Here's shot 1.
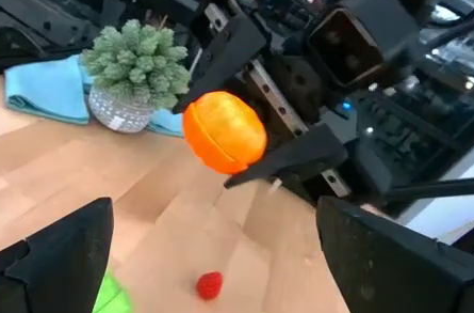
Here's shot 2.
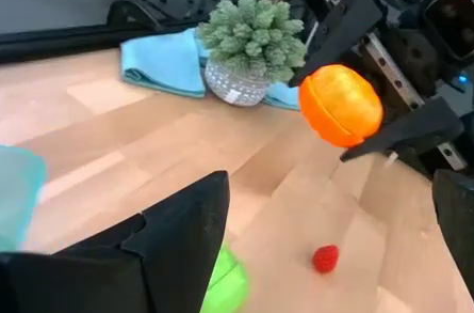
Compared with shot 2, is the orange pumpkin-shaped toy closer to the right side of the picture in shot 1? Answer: no
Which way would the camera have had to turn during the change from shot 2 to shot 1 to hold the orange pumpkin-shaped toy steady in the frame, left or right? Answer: left
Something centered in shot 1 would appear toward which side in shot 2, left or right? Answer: right
